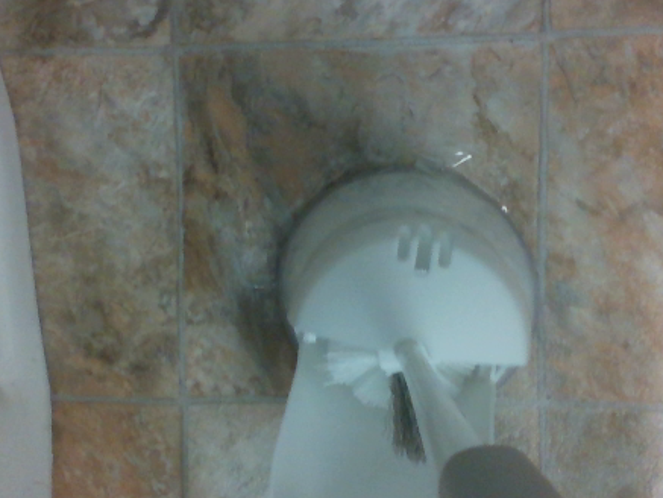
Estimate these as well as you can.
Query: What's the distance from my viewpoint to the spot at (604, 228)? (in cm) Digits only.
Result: 49.8
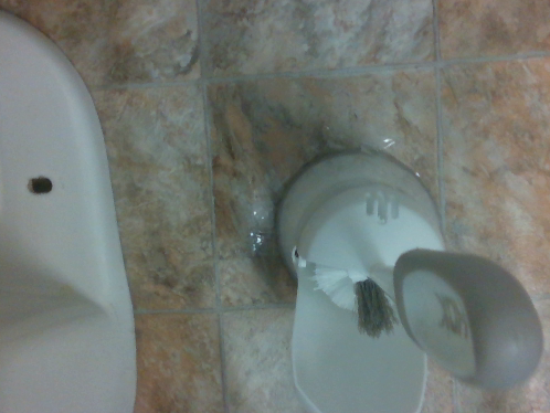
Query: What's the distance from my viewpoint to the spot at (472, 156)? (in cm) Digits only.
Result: 57.3
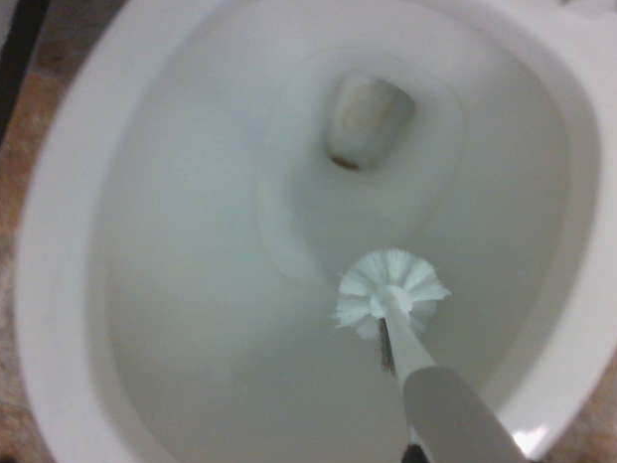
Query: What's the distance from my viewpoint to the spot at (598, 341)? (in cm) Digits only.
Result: 35.8
